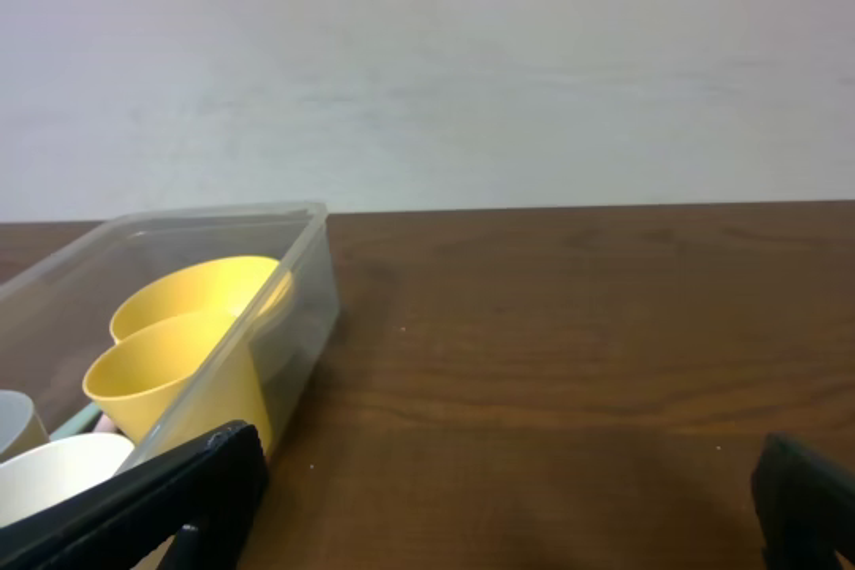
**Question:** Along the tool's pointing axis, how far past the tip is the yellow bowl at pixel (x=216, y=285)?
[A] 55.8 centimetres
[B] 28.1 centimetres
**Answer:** [B] 28.1 centimetres

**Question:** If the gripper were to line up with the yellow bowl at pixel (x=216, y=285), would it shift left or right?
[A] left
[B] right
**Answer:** [A] left

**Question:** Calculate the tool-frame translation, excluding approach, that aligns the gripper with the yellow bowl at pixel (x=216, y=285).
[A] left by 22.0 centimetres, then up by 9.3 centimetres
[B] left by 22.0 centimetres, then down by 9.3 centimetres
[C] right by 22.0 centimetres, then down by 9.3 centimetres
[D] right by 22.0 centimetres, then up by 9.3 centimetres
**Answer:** [B] left by 22.0 centimetres, then down by 9.3 centimetres

